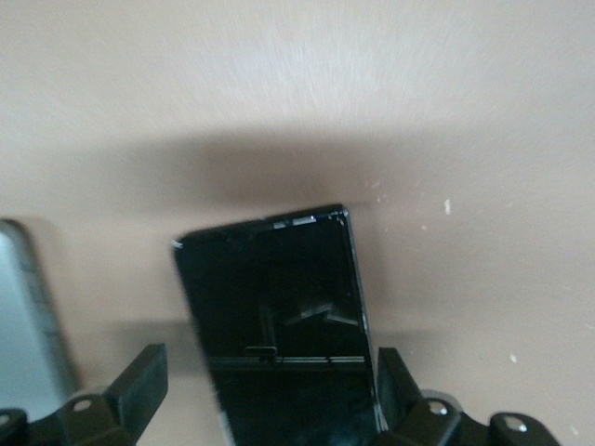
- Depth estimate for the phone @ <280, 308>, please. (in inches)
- 6.0 in
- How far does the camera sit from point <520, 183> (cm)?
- 14.2 cm
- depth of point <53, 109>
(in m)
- 0.140 m
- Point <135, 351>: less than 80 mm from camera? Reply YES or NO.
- NO
